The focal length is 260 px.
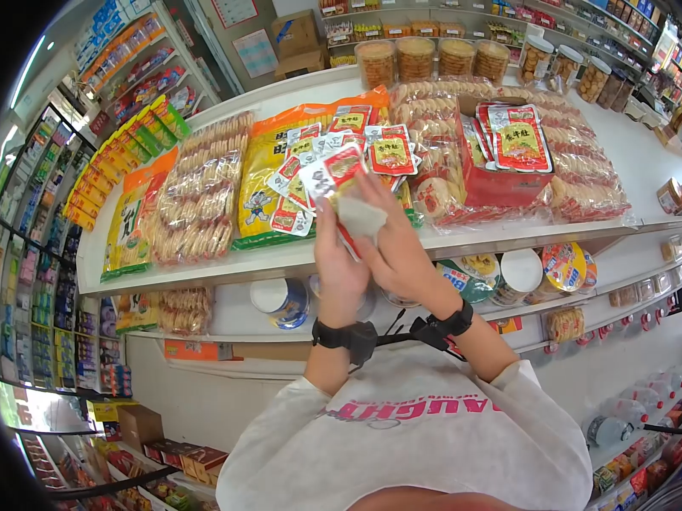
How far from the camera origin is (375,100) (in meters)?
0.608

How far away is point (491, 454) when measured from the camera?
16.6 centimetres

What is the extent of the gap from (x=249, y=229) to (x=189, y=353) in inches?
34.58

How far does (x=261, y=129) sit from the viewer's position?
0.648 m

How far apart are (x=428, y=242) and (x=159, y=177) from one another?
0.847 metres

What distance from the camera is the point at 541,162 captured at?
0.915ft

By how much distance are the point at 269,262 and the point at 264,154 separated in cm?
27.4

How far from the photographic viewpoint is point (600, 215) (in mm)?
354

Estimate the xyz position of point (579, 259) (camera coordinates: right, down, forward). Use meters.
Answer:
(0.595, 0.005, 0.454)

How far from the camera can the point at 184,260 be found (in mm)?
533

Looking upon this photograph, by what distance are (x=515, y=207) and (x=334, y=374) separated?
0.444 metres

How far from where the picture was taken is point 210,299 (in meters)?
0.820

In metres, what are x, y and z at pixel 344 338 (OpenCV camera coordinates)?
(0.003, 0.117, 0.357)

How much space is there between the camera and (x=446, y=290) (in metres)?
0.354

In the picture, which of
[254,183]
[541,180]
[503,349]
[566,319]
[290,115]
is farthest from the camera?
[566,319]

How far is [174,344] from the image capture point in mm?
1014

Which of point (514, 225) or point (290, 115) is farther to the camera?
point (290, 115)

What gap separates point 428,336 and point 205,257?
47.2 cm

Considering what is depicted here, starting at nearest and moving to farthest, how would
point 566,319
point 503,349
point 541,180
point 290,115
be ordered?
point 541,180 < point 503,349 < point 290,115 < point 566,319

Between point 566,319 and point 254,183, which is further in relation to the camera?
point 566,319

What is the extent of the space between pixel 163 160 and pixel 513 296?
1.107 m

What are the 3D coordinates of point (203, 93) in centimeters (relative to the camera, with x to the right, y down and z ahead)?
(-136.9, -154.4, 191.2)

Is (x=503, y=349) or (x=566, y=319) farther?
(x=566, y=319)
